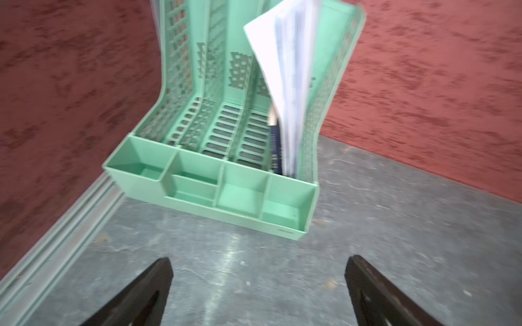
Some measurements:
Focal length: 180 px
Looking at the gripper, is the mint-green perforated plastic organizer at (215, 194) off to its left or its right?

Left.

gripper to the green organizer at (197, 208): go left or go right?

Left.

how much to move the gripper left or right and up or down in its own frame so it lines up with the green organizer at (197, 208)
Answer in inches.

Left by 4.1 in; down by 4.7 in.

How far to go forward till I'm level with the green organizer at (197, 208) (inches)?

7.2 in.

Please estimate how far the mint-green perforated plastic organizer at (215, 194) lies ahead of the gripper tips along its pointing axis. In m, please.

0.207 m.

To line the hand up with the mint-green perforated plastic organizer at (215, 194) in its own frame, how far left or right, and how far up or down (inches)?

Left by 3.1 in; down by 4.4 in.

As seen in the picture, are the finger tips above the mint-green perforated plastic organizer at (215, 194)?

No.

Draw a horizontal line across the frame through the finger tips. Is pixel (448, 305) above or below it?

Below.

